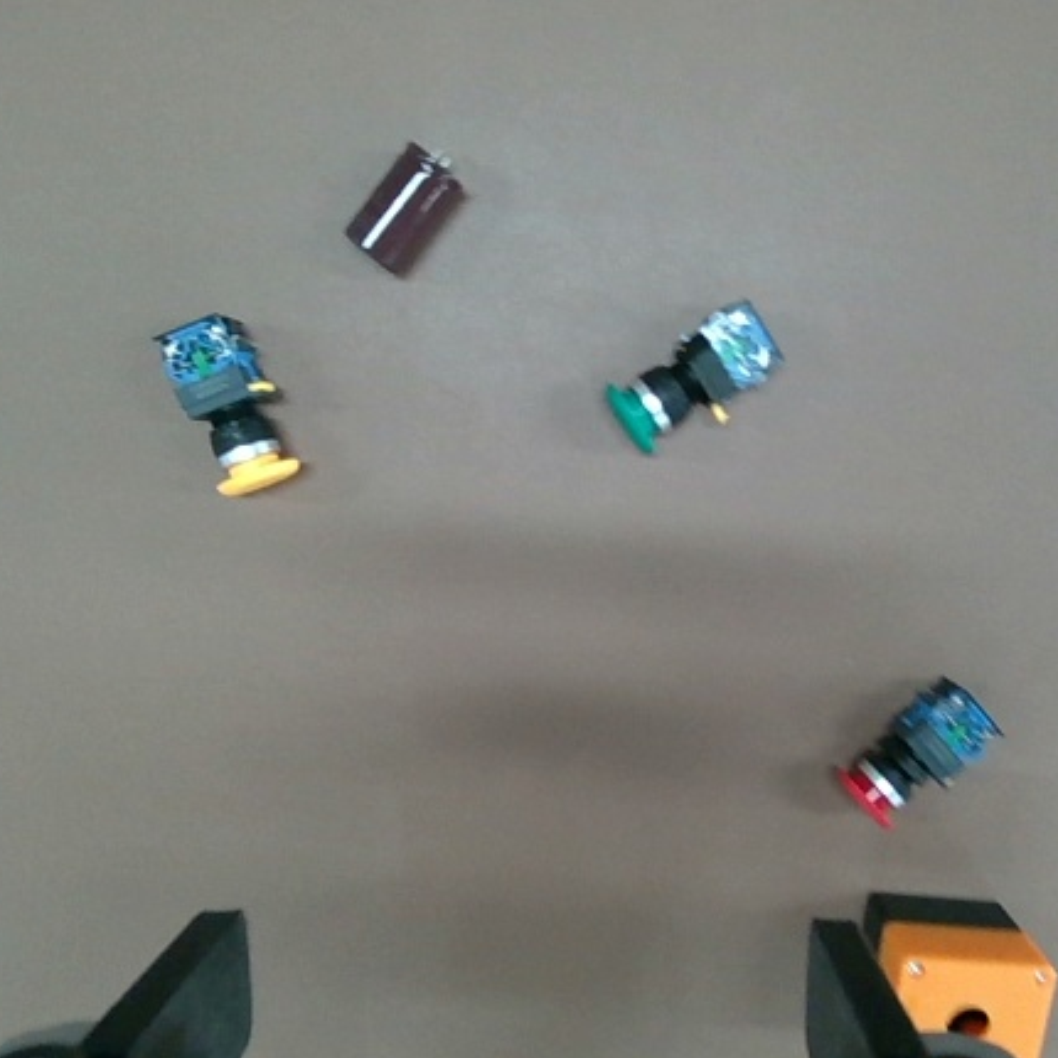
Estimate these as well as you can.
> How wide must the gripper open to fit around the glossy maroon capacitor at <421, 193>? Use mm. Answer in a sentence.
A grasp on the glossy maroon capacitor at <421, 193> requires a jaw opening of about 30 mm.
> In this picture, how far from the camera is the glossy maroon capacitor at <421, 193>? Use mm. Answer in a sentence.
The z-distance from the camera to the glossy maroon capacitor at <421, 193> is 420 mm.
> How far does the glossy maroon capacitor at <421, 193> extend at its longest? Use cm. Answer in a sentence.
End to end, the glossy maroon capacitor at <421, 193> spans about 5.3 cm.
